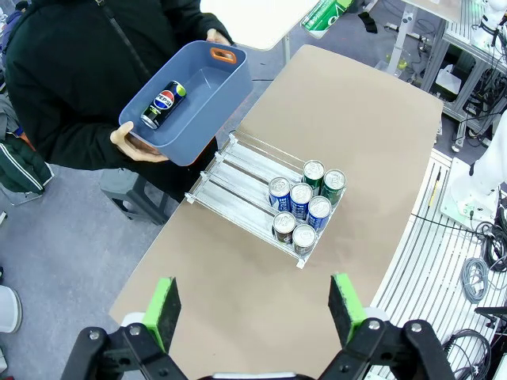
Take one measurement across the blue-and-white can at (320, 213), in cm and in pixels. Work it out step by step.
Actual span: about 4.7 cm
Endpoints: (309, 213), (330, 214)
Apparent span = sqrt((330 - 309)^2 + (214 - 213)^2) = 21 px
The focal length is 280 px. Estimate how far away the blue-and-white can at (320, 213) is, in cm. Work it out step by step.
Depth = focal length * actual span / apparent span = 280 * 4.7 / 21 = 62.7 cm
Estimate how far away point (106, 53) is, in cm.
54.2
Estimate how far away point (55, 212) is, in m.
1.891
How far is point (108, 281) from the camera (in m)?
1.643
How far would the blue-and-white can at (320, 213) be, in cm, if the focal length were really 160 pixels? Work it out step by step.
Depth = focal length * actual span / apparent span = 160 * 4.7 / 21 = 35.8 cm
